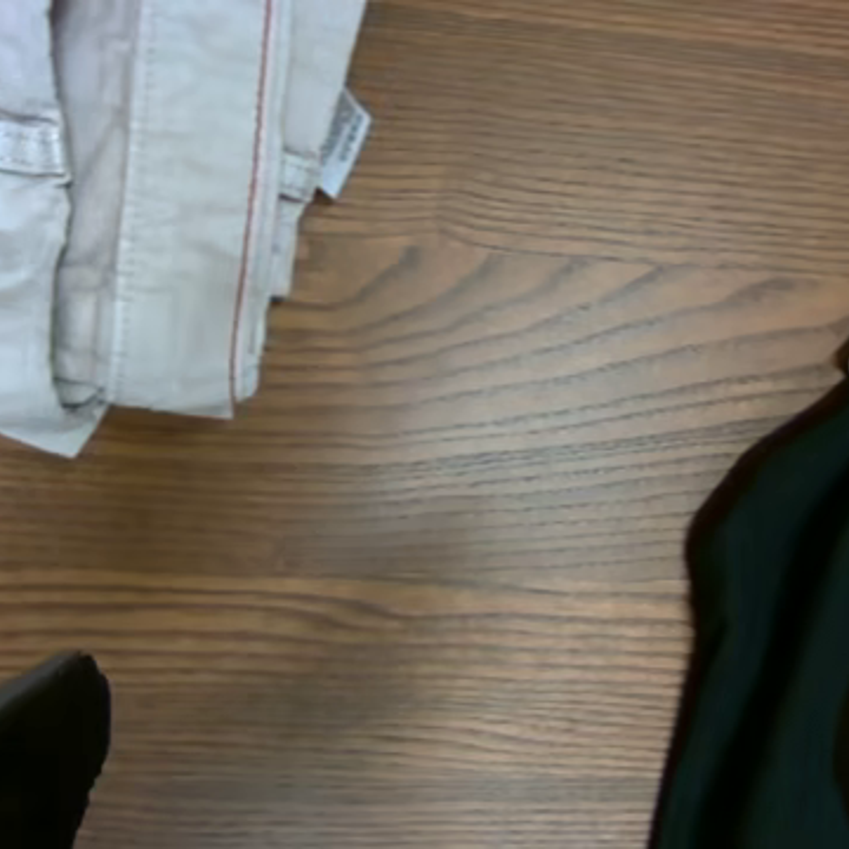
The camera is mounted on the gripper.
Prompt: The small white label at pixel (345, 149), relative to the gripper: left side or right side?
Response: left

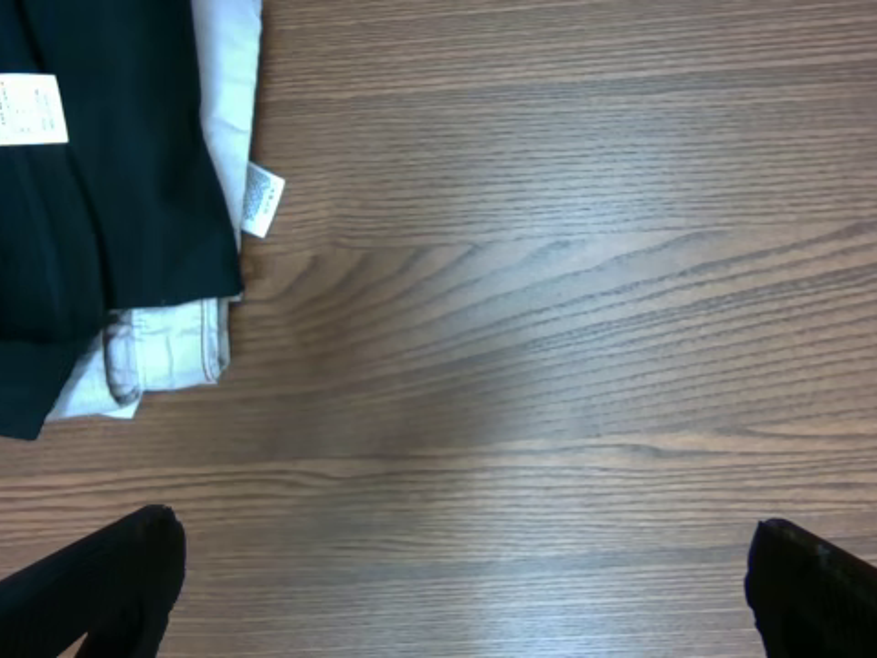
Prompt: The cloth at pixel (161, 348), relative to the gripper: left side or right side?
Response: left

